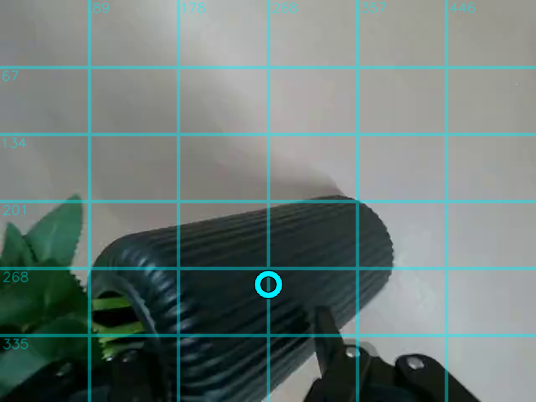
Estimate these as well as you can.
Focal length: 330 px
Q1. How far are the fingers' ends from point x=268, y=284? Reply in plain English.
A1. The gap is 3 cm.

